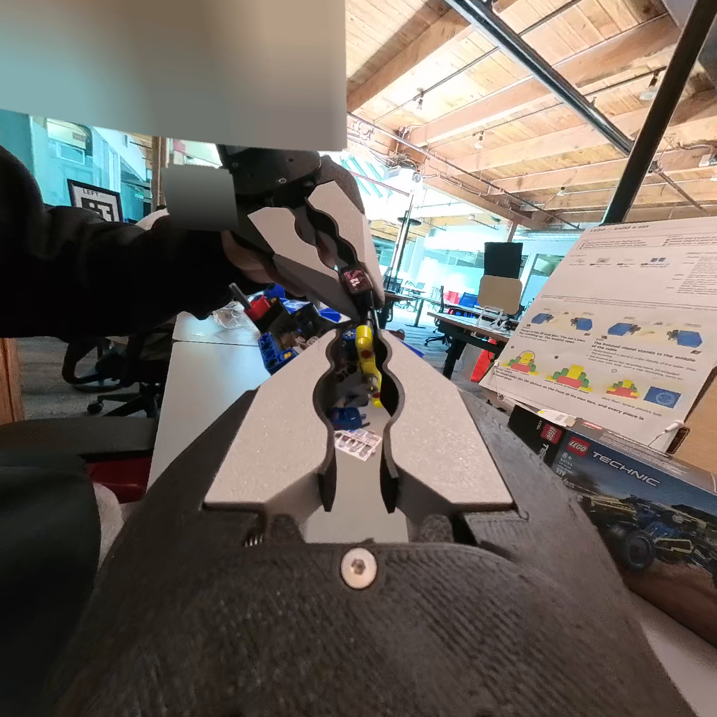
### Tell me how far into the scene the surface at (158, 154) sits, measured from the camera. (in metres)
About 4.200 metres from the camera.

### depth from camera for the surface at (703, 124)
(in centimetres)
I'd estimate 354.9 centimetres.

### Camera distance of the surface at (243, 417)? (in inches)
Roughly 3.3 inches.

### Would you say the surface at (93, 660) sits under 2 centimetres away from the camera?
no

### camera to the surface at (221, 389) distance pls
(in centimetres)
I'd say 57.0 centimetres.

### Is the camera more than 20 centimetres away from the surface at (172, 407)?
yes

